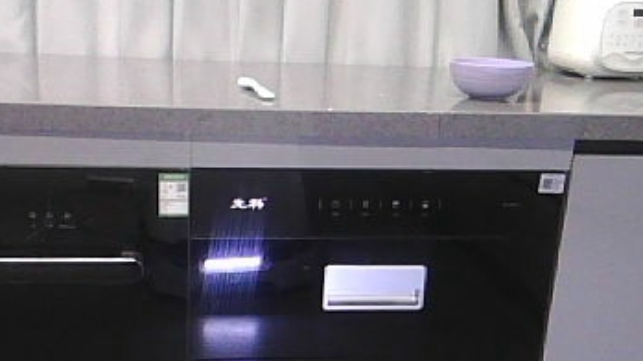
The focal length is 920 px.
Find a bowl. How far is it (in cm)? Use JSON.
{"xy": [483, 76], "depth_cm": 149.4}
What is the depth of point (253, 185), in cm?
131.3
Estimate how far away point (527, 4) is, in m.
1.849
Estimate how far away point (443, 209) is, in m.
1.370
